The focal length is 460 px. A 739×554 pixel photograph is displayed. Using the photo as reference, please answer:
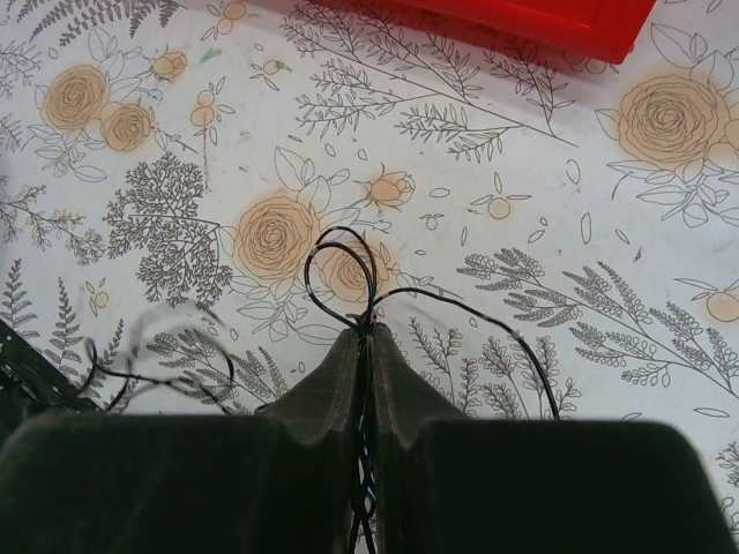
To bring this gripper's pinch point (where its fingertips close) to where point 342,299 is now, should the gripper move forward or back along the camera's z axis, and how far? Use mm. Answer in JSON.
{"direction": "forward", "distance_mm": 43}

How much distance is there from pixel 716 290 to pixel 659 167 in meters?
0.052

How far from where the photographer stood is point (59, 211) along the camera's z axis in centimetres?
22.9

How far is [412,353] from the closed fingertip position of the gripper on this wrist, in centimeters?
3.9

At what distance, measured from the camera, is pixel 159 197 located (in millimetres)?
220

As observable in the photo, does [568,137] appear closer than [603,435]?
No

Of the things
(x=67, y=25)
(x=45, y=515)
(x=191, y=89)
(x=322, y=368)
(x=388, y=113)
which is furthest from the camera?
(x=67, y=25)

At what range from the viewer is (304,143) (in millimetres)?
211

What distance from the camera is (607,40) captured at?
16.0 centimetres

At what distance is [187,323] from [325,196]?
8.4 centimetres

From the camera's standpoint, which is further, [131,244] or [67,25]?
[67,25]

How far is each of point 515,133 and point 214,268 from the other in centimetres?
14.5

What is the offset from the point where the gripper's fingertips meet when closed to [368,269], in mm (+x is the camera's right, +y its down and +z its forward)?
(1, -24, 43)

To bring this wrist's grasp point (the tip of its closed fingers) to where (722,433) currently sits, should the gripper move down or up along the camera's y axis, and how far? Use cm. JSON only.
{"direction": "down", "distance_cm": 3.4}

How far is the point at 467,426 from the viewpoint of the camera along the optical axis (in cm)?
3.4

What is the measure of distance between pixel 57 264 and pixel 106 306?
0.126ft

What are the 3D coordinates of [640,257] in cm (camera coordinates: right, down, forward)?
(10.4, -0.9, 17.3)

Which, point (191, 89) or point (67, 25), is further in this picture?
point (67, 25)

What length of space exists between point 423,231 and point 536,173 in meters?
0.052

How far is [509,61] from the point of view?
0.200 metres

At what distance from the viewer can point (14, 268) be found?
0.227 metres

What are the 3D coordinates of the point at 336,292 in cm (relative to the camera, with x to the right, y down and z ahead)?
(-1.4, 0.4, 19.3)

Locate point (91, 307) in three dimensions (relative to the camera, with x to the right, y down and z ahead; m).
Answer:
(-0.133, 0.012, 0.214)

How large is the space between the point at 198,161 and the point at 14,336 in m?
0.126

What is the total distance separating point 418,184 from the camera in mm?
196

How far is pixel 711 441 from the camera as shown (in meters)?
0.157

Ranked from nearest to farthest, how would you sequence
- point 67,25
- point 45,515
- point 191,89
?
point 45,515
point 191,89
point 67,25
